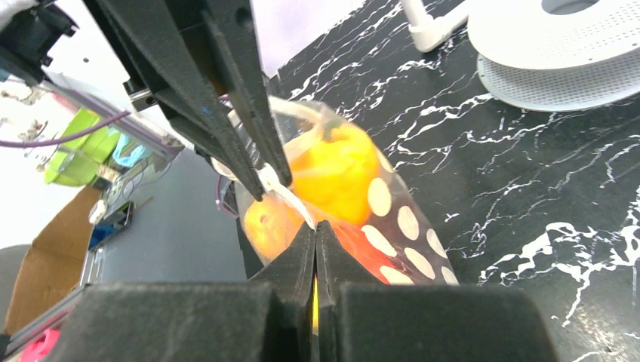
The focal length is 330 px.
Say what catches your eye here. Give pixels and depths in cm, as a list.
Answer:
- pale zipper (287, 197): 15.9 cm
- yellow pepper (340, 173): 21.1 cm

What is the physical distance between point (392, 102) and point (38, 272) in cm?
127.6

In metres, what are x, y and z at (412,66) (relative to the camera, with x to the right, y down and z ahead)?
(0.141, -0.181, 0.500)

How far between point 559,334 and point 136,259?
2.254ft

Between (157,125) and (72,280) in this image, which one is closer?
(157,125)

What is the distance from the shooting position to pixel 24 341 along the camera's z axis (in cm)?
71.6

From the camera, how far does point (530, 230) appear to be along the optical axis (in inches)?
12.18

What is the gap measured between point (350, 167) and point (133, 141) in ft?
2.320

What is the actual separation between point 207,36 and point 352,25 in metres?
0.551

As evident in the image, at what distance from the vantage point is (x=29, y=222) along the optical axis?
1169mm

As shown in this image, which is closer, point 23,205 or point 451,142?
point 451,142

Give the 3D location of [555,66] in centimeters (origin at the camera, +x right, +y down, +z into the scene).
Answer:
(22.0, -11.0, 30.3)

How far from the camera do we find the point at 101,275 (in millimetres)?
699

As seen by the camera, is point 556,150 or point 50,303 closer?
point 556,150

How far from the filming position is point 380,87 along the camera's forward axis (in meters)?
0.515

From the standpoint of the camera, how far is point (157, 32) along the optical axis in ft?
0.427

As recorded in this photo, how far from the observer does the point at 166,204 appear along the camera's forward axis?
693mm

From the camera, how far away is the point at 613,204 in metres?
0.285
